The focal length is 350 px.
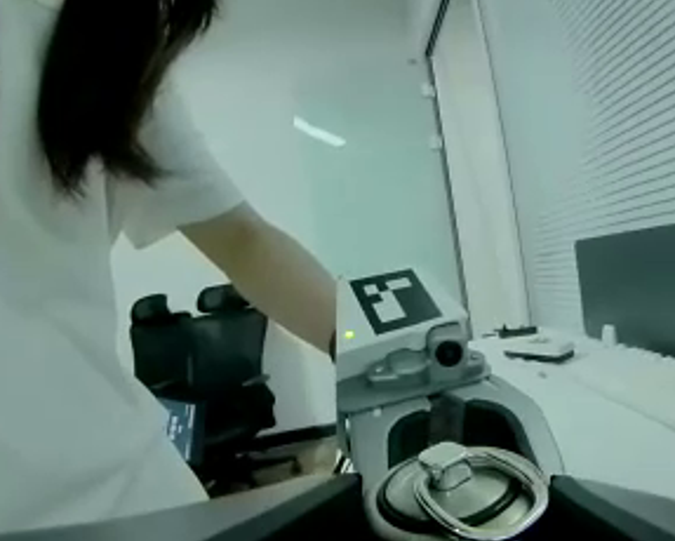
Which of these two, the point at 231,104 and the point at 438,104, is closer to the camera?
the point at 438,104

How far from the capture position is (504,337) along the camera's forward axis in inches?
35.44

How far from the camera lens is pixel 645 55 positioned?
0.42m

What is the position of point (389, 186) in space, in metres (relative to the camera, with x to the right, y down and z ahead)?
(0.288, -0.494, 2.077)

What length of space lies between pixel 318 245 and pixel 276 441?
1.27 metres

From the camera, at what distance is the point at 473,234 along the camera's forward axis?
6.138 ft

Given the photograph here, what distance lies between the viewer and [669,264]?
39.6 cm

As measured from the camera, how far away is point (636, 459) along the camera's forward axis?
0.800ft

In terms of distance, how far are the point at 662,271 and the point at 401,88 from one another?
2.02m

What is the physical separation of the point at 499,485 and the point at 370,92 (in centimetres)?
235.1

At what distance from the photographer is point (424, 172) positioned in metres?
2.04

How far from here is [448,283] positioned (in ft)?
6.56

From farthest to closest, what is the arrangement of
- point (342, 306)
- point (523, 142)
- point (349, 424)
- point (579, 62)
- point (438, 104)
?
point (438, 104) > point (523, 142) > point (579, 62) > point (342, 306) > point (349, 424)

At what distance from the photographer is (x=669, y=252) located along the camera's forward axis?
0.40 meters

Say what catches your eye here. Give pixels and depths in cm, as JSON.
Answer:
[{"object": "lid", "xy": [455, 530], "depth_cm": 6.4}]

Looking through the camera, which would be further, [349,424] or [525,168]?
[525,168]

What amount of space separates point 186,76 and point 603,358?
2.78 metres

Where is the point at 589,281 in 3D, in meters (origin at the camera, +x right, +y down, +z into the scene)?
(0.537, 0.013, 0.635)
